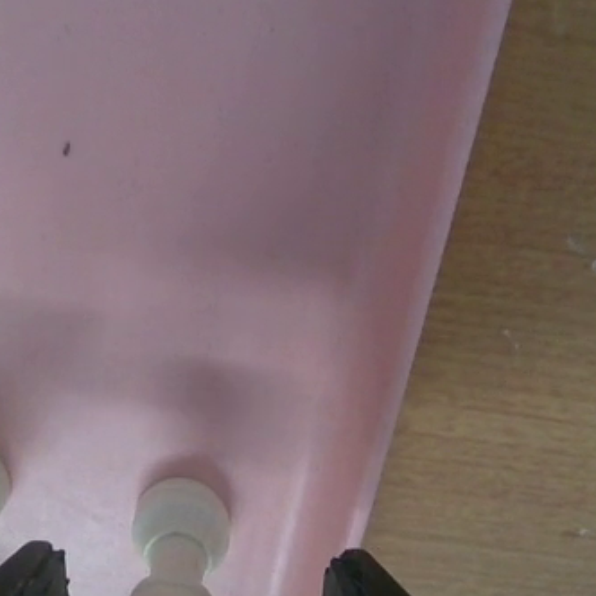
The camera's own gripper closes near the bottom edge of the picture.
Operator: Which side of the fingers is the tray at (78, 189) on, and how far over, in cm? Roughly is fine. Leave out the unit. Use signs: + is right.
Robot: -2
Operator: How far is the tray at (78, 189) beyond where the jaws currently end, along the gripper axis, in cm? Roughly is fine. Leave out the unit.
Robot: 3
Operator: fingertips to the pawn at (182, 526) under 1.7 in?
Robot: Yes
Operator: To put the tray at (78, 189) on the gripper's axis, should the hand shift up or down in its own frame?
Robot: up
